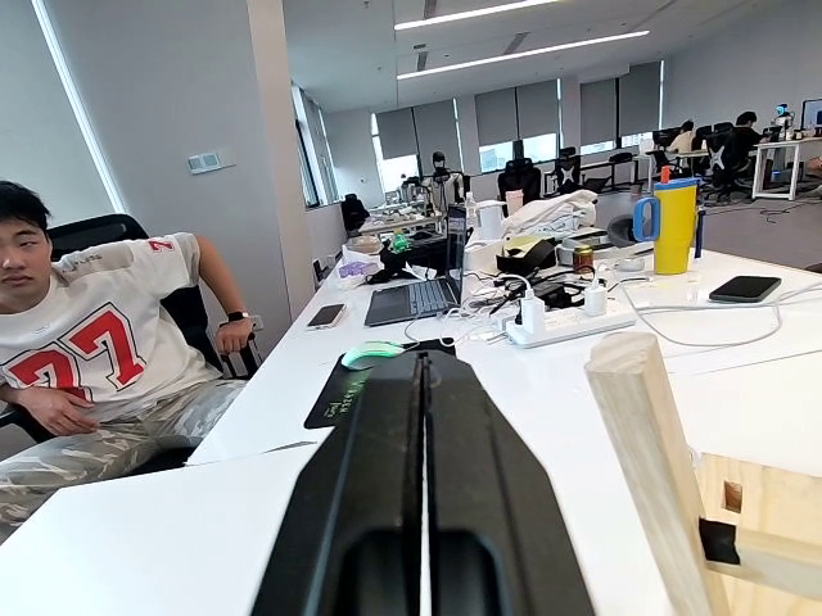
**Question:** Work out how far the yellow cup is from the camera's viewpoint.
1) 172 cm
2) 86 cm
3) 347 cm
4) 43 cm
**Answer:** 2

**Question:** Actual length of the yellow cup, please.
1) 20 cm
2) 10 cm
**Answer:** 1

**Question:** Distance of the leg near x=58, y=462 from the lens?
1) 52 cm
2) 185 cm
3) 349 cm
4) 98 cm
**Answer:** 4

